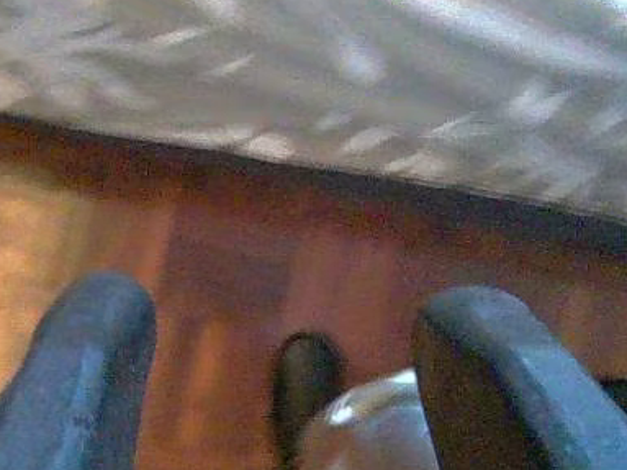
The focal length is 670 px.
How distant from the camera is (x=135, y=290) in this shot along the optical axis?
0.095 m

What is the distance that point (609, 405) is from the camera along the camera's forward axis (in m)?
0.071

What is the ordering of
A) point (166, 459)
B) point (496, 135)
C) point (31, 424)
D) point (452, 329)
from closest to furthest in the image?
point (31, 424)
point (452, 329)
point (496, 135)
point (166, 459)

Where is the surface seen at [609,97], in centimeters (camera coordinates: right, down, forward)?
(12.9, -6.0, 30.8)

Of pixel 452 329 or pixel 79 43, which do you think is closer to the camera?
pixel 452 329

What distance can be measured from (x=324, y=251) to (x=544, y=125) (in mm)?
371

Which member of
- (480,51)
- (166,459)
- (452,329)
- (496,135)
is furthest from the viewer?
(166,459)

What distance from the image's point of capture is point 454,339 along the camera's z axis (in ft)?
0.300

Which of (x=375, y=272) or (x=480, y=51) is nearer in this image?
(x=480, y=51)

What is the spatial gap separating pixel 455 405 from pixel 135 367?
0.044 metres

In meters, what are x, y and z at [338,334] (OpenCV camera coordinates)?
(0.024, 0.104, 0.679)

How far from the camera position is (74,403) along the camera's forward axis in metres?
0.063

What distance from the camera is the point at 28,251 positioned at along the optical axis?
651 mm

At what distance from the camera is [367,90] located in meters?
0.323

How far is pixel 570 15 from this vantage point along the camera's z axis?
0.908 ft

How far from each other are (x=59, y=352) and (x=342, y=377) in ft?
2.020

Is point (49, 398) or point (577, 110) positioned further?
point (577, 110)

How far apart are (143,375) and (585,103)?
277mm

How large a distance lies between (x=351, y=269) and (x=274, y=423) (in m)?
0.175

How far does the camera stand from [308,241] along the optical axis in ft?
2.239

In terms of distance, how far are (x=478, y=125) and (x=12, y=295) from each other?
20.00 inches

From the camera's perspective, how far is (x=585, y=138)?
1.113 ft

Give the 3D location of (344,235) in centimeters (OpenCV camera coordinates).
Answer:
(3.0, 0.1, 68.5)
